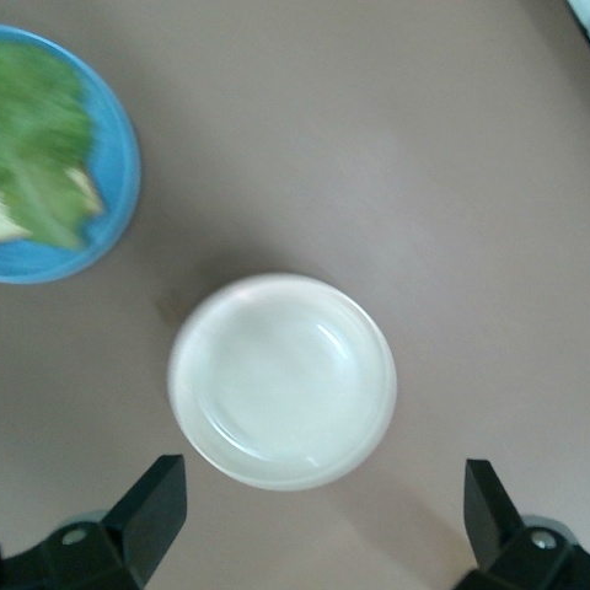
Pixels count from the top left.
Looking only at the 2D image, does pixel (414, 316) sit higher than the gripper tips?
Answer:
yes
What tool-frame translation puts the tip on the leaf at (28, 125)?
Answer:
0.25 m left, 0.17 m up, 0.23 m forward
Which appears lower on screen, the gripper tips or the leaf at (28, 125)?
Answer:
the gripper tips
